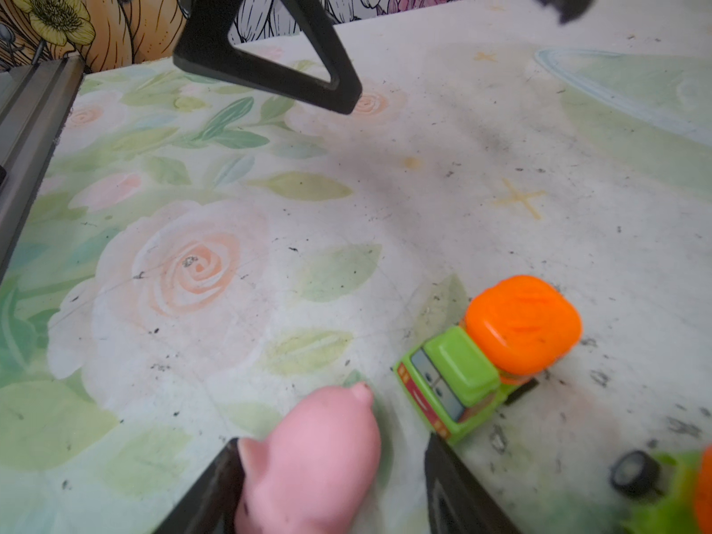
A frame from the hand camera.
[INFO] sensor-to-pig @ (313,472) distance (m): 0.073
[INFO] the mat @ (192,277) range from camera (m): 0.142
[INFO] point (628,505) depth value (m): 0.087
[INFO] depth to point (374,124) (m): 0.223
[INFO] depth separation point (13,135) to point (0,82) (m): 0.060
